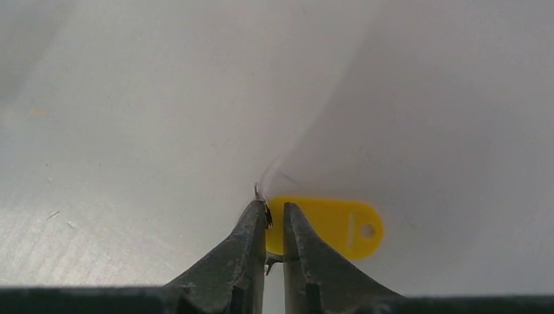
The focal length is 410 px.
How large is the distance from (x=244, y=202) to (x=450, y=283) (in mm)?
84

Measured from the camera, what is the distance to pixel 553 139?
15.4 cm

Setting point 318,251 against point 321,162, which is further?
point 321,162

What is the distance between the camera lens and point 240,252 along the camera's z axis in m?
0.096

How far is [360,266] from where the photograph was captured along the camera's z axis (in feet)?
0.505

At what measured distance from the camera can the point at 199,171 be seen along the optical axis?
15.7cm

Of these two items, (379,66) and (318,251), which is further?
(379,66)

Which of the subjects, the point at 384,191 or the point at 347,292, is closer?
the point at 347,292

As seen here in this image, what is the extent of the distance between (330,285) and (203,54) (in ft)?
0.365

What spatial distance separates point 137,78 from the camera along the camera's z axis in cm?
15.9

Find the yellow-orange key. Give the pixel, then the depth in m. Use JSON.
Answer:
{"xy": [337, 225], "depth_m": 0.151}

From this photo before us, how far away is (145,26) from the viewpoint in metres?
0.160

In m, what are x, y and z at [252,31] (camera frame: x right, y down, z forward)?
(-0.010, -0.048, 0.158)

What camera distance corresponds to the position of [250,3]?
0.159m

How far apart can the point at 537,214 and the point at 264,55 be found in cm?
12.1

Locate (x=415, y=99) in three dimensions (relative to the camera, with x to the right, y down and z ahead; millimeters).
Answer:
(53, -22, 156)

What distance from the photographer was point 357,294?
0.233ft

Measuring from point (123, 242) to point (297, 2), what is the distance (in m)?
0.115
